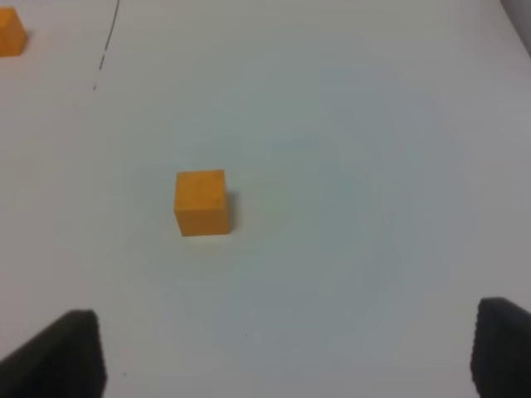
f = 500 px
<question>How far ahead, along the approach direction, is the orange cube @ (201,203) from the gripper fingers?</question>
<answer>Looks like 24.9 centimeters.</answer>
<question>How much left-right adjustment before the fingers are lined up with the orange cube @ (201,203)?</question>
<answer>5.1 centimeters left or so.</answer>
